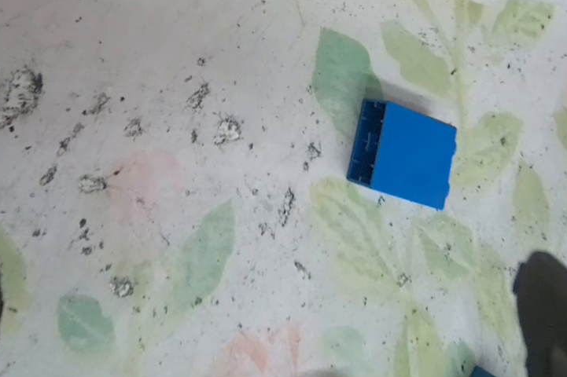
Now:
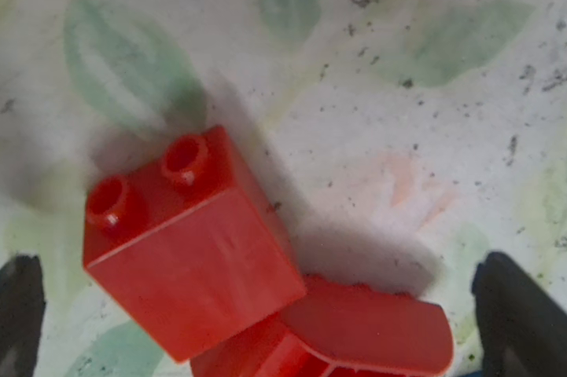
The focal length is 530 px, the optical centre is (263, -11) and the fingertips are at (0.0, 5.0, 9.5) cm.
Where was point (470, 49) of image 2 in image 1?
[216, 251]
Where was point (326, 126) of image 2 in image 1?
[173, 368]
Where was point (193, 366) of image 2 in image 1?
out of view
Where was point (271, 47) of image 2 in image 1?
[99, 361]
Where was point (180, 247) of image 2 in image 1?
out of view
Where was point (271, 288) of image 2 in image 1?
out of view
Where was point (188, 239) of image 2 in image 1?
out of view
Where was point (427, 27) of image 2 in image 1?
[179, 266]
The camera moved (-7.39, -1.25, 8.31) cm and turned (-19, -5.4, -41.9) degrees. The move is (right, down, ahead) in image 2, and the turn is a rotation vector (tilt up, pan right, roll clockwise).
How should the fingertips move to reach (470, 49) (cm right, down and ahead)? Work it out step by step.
In image 1: (216, 251)
Lens distortion: small
Corrected for the turn = (216, 251) rotated by (19, 5.4, 41.9) degrees = (175, -1)
Parallax in x = 175 - 470 = -295 px
Pixels from centre = 175 - 263 = -88 px
Depth = (focal length * move right - pixels from centre * move ahead) / parallax = (530 * (-7.39) - (-88) * 8.31) / (-295) = (-3916.7 - (-731.28)) / (-295) = -3185.42 / (-295) = 10.8 cm
Right of the camera = (x - centre x) * depth / focal length = (470 - 263) * 10.8 / 530 = 4.2 cm
Down from the camera = (y - centre y) * depth / focal length = (49 - (-11)) * 10.8 / 530 = 1.2 cm
Offset = (right, down, depth) - fingertips = (4.2, 1.2, 10.8) - (0.0, 5.0, 9.5) = (4.2, -3.8, 1.3) cm
Between the fingers? no
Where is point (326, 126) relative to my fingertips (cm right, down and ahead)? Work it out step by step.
In image 1: (173, 368)
Lens distortion: small
Corrected for the turn = (173, 368) rotated by (19, 5.4, 41.9) degrees = (90, 43)
Parallax in x = 90 - 326 = -236 px
Pixels from centre = 90 - 263 = -173 px
Depth = (focal length * move right - pixels from centre * move ahead) / parallax = (530 * (-7.39) - (-173) * 8.31) / (-236) = (-3916.7 - (-1437.63)) / (-236) = -2479.07 / (-236) = 10.5 cm
Right of the camera: about 1.2 cm
Down from the camera: about 2.5 cm
Offset = (right, down, depth) - fingertips = (1.2, 2.5, 10.5) - (0.0, 5.0, 9.5) = (1.2, -2.5, 1.0) cm
Between the fingers? no
